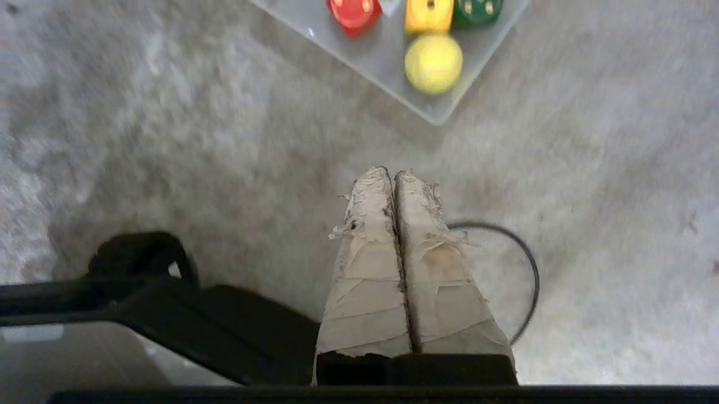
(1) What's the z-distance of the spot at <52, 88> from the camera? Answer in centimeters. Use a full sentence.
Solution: From the lens, the spot at <52, 88> is about 48.5 cm away.
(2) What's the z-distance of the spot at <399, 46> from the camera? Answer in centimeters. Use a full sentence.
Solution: From the lens, the spot at <399, 46> is about 44.4 cm away.
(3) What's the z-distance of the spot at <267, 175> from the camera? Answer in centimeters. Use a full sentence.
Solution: From the lens, the spot at <267, 175> is about 50.0 cm away.
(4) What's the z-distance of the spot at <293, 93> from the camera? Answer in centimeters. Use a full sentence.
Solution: From the lens, the spot at <293, 93> is about 46.8 cm away.
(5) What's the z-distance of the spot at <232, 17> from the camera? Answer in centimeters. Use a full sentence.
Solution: From the lens, the spot at <232, 17> is about 44.8 cm away.
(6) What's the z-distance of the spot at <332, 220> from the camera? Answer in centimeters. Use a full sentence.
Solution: From the lens, the spot at <332, 220> is about 51.3 cm away.
